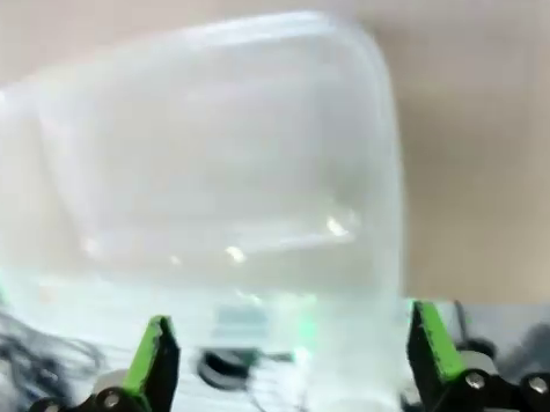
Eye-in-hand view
| the tub at column 189, row 155 observed depth (cm) | 34.0 |
| estimated depth of point column 449, row 365 (cm) | 10.0 |
| more remote of point column 198, row 147 and point column 163, row 299 | point column 163, row 299 |
| straight-line distance the tub at column 189, row 155 to point column 449, row 365 (cm) | 28.1 |
| camera range to point column 525, row 190 (cm) | 29.7 |
| Euclidean point column 163, row 299–point column 153, row 117 (cm) | 18.6 |
| point column 369, row 173 camera distance (cm) | 31.8 |
